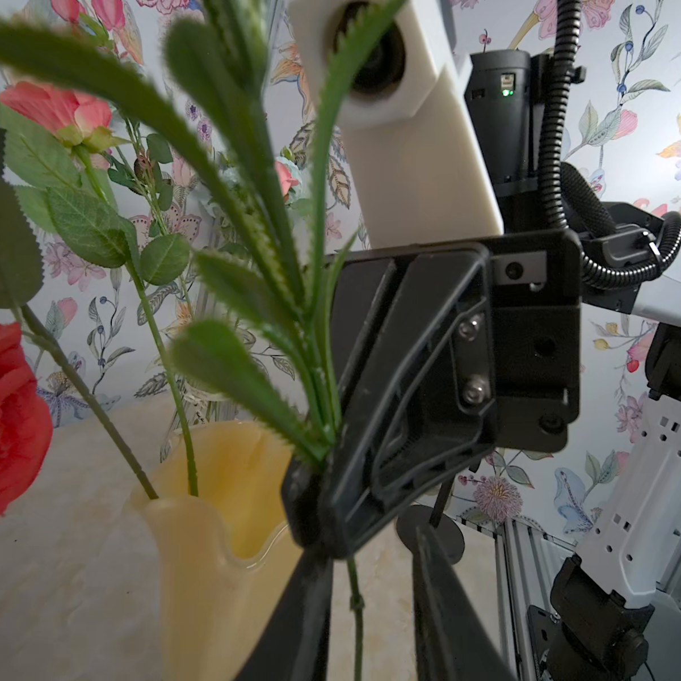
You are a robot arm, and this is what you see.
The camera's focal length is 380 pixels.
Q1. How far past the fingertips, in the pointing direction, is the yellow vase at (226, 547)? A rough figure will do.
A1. Something like 7 cm.

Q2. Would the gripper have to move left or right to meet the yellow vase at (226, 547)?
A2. My answer: left.

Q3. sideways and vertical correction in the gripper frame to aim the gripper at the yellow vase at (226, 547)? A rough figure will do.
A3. It's 8 cm to the left and 10 cm down.

